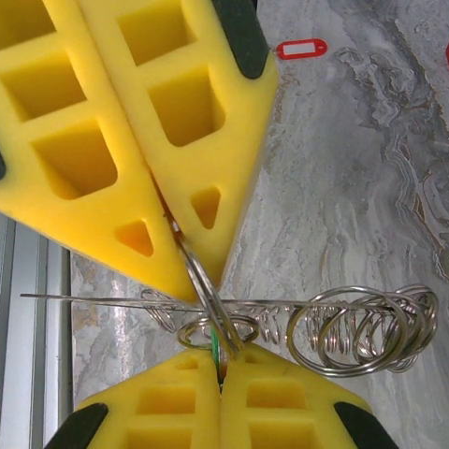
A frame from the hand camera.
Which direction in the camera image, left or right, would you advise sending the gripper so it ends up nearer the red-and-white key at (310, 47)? right
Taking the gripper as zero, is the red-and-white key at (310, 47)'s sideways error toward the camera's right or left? right
